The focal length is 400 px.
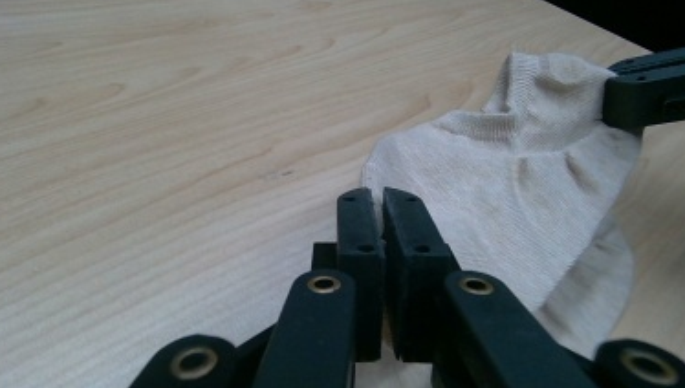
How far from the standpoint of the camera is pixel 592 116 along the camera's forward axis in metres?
0.175

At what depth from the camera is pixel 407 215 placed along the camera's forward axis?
9.0cm

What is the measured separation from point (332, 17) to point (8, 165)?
0.906 feet

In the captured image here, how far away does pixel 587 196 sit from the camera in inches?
6.39

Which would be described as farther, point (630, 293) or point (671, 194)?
point (671, 194)

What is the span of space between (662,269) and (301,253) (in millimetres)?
196

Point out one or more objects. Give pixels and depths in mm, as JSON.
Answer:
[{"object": "sock", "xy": [508, 172], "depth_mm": 157}]

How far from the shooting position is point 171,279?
0.162 meters

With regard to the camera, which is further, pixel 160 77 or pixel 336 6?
pixel 336 6

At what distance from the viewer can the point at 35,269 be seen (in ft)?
0.506

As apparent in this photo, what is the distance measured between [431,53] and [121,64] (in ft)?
0.795

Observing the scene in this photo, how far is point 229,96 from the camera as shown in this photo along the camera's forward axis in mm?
255

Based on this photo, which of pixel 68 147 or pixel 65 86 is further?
pixel 65 86

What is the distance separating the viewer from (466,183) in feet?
0.485

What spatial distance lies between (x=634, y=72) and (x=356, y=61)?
191 mm

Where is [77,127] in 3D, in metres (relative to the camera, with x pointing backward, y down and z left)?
(-0.212, -0.036, 0.143)

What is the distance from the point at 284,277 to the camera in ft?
0.564

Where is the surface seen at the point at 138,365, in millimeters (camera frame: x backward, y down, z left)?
(-138, 60, 72)
